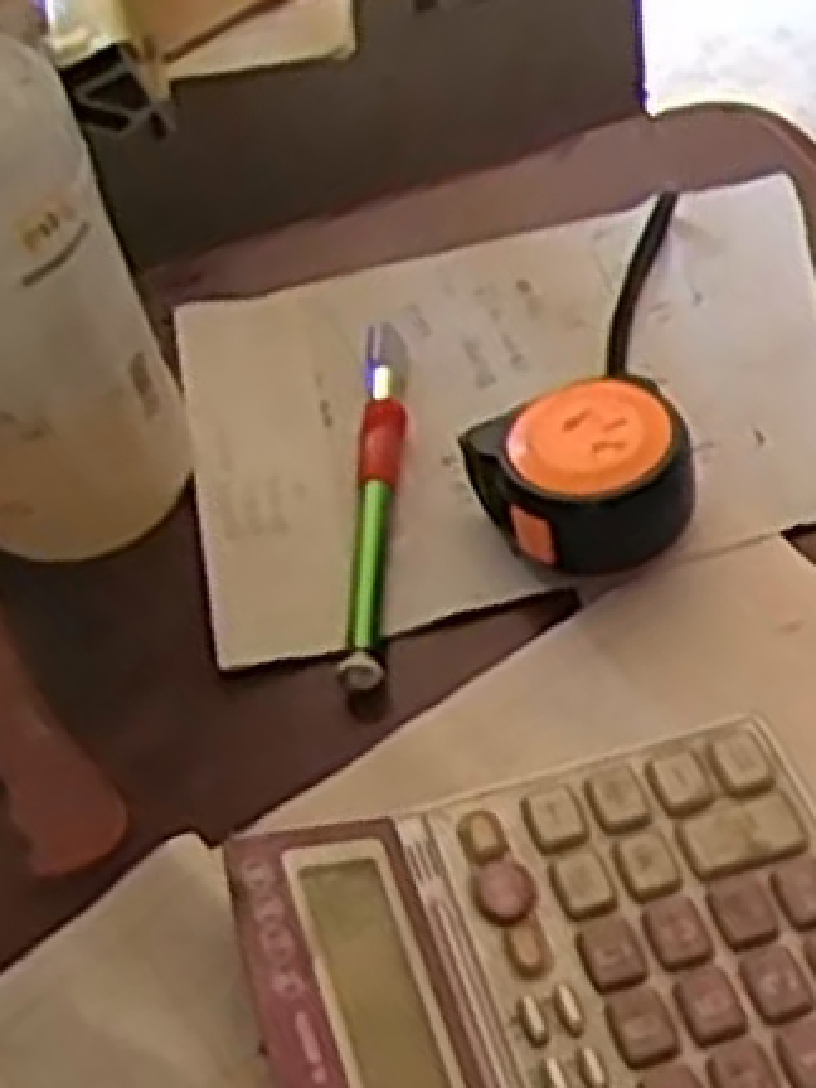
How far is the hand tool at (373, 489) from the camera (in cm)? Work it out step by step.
Edge pixels: (391, 326), (359, 698)
True span across the view ~ 13.2 cm
Apparent span = sqrt((391 - 359)**2 + (698 - 326)**2) = 373 px
Focal length ~ 1740 px
Depth = focal length * true span / apparent span = 1740 * 13.2 / 373 = 61.6 cm
